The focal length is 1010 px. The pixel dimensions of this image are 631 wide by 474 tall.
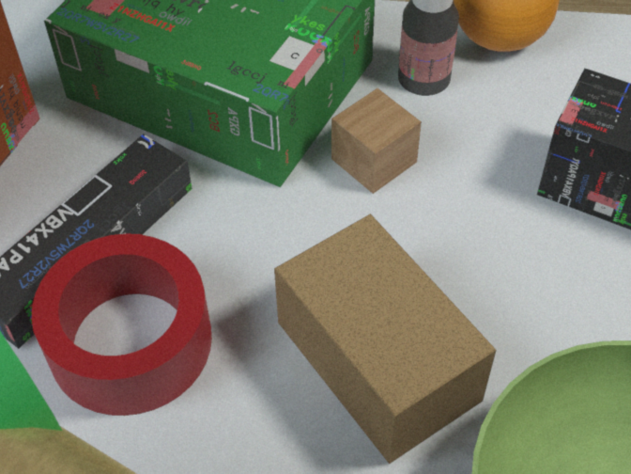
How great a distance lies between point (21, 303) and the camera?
657 mm

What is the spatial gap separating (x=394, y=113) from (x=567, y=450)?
0.878 ft

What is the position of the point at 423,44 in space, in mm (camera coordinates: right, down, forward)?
(82, -145, 767)

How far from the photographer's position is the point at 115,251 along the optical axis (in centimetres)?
66.3

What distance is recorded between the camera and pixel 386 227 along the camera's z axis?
2.403ft

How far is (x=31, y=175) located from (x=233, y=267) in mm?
179

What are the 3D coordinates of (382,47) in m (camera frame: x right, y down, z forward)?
(0.056, -0.158, 0.844)

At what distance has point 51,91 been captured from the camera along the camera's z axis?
0.817 meters

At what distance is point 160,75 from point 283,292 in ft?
0.641

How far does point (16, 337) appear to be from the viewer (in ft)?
2.183

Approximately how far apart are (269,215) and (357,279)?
0.136m

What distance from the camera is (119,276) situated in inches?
26.83

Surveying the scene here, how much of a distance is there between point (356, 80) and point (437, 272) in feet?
0.631

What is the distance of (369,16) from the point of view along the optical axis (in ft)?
2.575

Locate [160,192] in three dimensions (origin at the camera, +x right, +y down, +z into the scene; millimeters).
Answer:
(-111, -32, 720)

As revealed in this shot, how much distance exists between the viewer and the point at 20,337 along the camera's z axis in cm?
66.9

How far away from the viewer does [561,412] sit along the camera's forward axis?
2.029 feet
